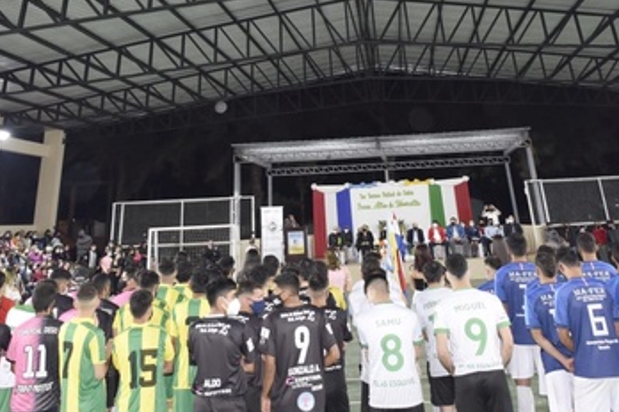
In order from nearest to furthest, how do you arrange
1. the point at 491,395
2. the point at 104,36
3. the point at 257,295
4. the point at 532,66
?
the point at 491,395 → the point at 257,295 → the point at 104,36 → the point at 532,66

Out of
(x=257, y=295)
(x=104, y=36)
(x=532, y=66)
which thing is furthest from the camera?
(x=532, y=66)

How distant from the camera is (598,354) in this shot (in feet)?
12.0

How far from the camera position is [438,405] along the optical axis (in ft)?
14.2

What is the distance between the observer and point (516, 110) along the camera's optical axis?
20.8m

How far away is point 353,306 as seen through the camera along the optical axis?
197 inches

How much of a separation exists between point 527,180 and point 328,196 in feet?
26.3

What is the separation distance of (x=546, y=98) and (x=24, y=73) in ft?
67.1

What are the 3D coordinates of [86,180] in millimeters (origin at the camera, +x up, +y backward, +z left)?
(1136, -21524, 10094)

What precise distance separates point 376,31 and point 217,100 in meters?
7.23

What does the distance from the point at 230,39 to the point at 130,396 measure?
13804mm

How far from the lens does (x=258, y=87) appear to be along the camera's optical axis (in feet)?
68.4

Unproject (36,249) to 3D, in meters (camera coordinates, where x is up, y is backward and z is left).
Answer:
(-1.63, -17.48, 10.07)

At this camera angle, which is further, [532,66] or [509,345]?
[532,66]

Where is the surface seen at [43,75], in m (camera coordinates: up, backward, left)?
(4.39, -16.18, 8.97)

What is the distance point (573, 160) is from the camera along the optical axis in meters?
20.2

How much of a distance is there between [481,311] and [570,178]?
18.3 metres

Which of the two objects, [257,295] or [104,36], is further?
[104,36]

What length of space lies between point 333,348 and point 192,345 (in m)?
1.08

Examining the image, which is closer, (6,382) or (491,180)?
(6,382)

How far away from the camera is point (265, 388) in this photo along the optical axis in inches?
140

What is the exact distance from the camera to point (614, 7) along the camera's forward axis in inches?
548

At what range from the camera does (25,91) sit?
15994 mm
